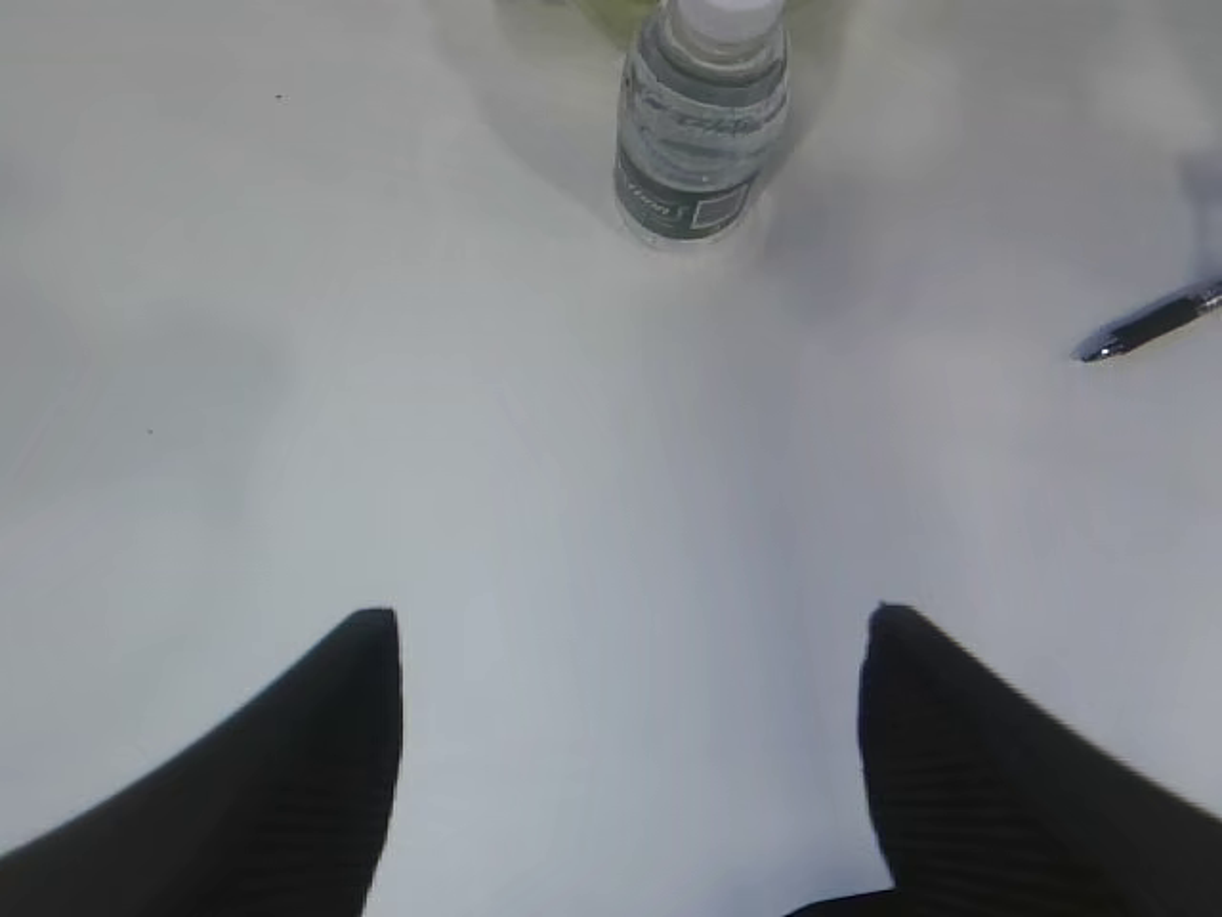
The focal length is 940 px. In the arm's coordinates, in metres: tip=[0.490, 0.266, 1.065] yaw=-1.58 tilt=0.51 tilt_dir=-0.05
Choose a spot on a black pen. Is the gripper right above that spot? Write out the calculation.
Black pen: at (1190, 304)
Spot straight below the gripper: (602, 596)
Gap right in the picture ≈ 0.261 m
Gap up in the picture ≈ 0.133 m
Picture right, in the arm's axes = (cos(yaw), sin(yaw)) = (cos(-1.58), sin(-1.58)) = (-0.009, -1.000)
Picture up, in the arm's axes = (-sin(yaw), cos(yaw)) = (1.000, -0.009)
Move = gap right × picture right + gap up × picture up = 0.261 × (-0.009, -1.000) + 0.133 × (1.000, -0.009) = (0.131, -0.262) m
New position = tip + move = (0.490, 0.266) + (0.131, -0.262) = (0.621, 0.004) m
Distance to move = √(0.131² + (-0.262)²) = 0.293 m
Lined up (within 0.02 m)? 0.293 ≥ 0.02, so no
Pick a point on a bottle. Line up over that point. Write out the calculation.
Bottle: at (707, 81)
Spot straight below the gripper: (602, 596)
Gap right in the picture ≈ 0.027 m
Gap up in the picture ≈ 0.164 m
Picture right, in the arm's axes = (cos(yaw), sin(yaw)) = (cos(-1.58), sin(-1.58)) = (-0.009, -1.000)
Picture up, in the arm's axes = (-sin(yaw), cos(yaw)) = (1.000, -0.009)
Move = gap right × picture right + gap up × picture up = 0.027 × (-0.009, -1.000) + 0.164 × (1.000, -0.009) = (0.164, -0.028) m
New position = tip + move = (0.490, 0.266) + (0.164, -0.028) = (0.654, 0.238) m
Distance to move = √(0.164² + (-0.028)²) = 0.166 m
Lined up before the move (within 0.02 m)? 0.166 ≥ 0.02, so no
